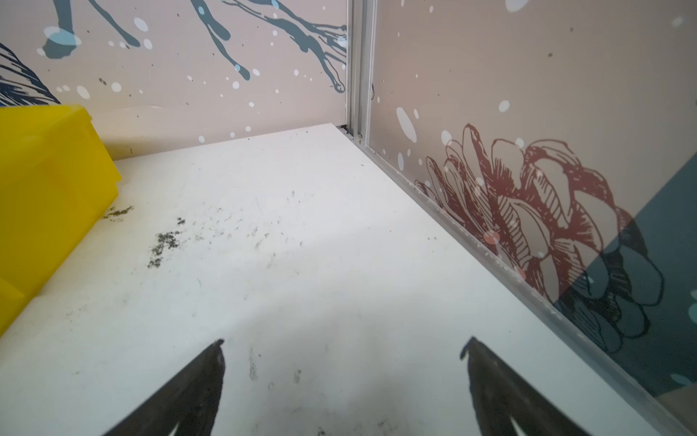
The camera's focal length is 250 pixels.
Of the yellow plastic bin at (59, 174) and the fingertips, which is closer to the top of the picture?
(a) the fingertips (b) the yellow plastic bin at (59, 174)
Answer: b
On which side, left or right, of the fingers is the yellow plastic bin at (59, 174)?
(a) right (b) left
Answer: b
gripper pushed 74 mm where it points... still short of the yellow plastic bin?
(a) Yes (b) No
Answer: a
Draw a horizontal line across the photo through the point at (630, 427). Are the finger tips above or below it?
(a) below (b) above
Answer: b
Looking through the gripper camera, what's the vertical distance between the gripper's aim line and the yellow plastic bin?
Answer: up by 16 mm
